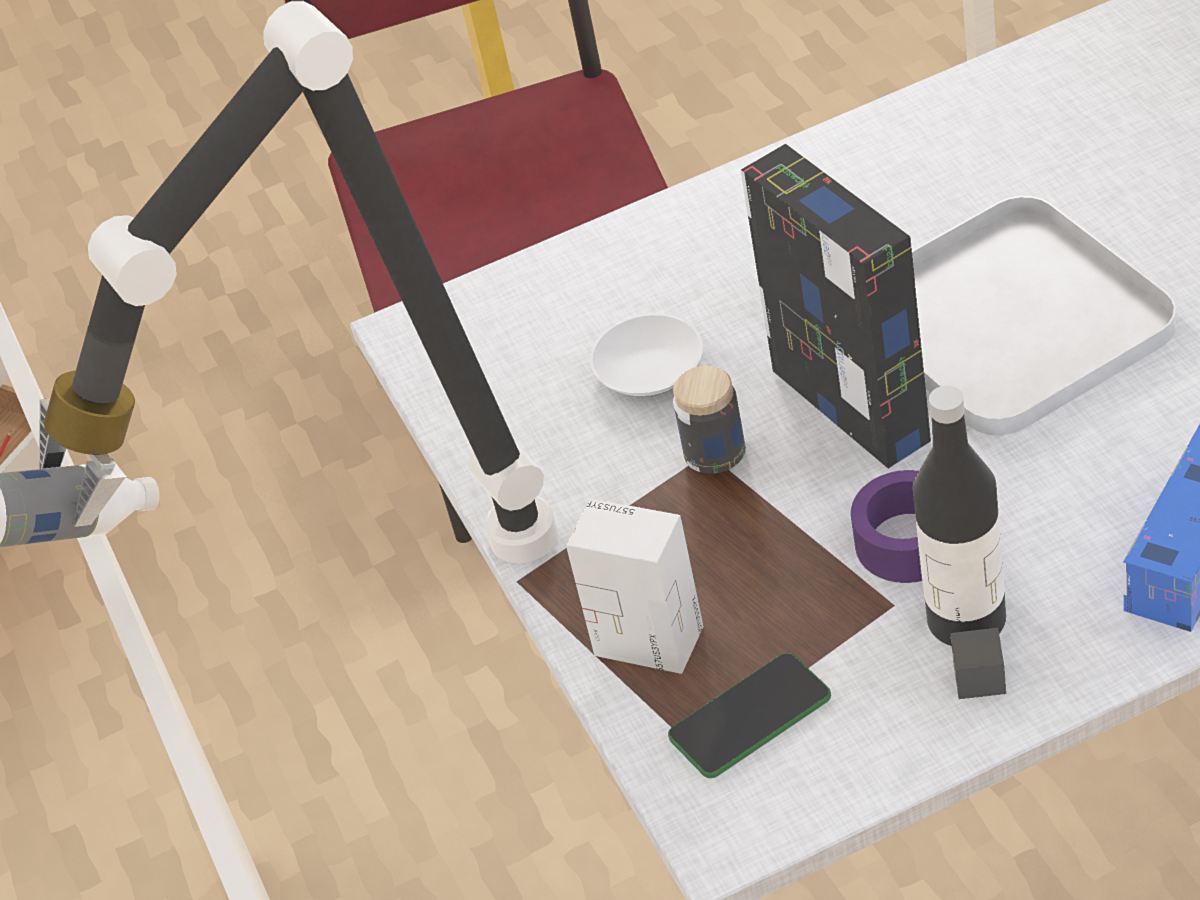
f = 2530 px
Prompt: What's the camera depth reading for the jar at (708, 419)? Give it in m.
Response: 2.56 m

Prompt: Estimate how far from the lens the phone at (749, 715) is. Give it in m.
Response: 2.38 m

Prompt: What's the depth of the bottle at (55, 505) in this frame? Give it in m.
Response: 2.19 m

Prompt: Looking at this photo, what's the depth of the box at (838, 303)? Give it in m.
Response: 2.48 m

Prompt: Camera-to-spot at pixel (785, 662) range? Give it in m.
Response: 2.42 m

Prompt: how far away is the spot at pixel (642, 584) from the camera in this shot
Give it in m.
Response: 2.36 m

